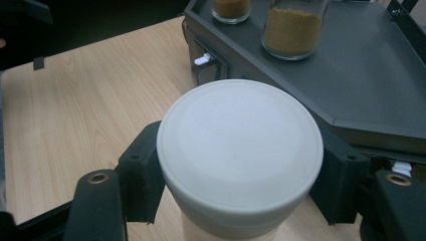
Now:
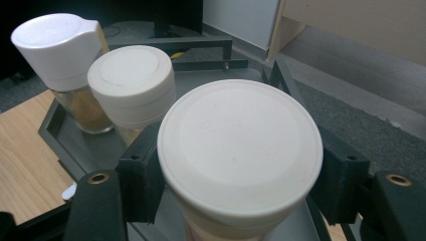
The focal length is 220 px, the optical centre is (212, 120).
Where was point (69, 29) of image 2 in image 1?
out of view
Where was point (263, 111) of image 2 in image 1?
moved
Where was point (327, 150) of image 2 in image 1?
on the gripper
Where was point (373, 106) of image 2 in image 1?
out of view
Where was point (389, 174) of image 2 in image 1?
on the gripper
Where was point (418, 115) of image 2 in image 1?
out of view
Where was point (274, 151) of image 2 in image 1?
moved
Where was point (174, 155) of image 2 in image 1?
moved
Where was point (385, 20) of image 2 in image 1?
out of view
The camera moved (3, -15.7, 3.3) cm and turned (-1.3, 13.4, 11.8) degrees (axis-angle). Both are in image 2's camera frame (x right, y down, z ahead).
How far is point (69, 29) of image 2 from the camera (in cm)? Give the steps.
In image 1: out of view, so can't triangulate
Depth by eye ~ 17.9 cm
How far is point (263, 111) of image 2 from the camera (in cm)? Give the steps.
In image 1: it moved, so can't triangulate
Depth by eye ~ 7.9 cm
